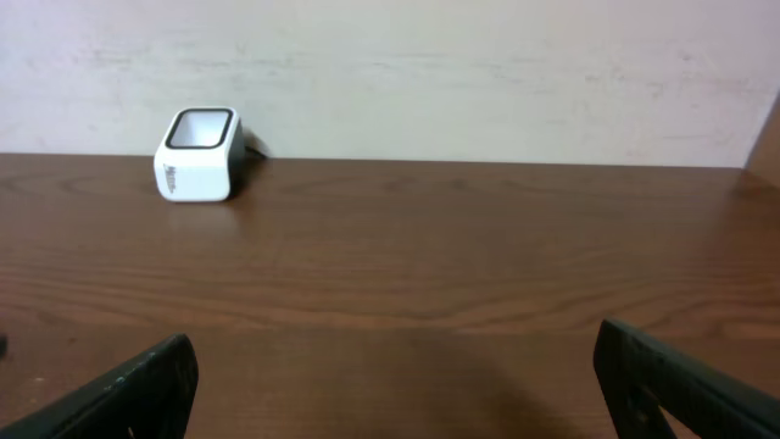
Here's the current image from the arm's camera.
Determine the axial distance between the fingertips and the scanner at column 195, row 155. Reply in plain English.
That'd be 0.377 m.
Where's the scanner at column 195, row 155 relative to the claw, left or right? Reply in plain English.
Hmm, left.
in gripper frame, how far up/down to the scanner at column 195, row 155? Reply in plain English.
It's 0.054 m down.
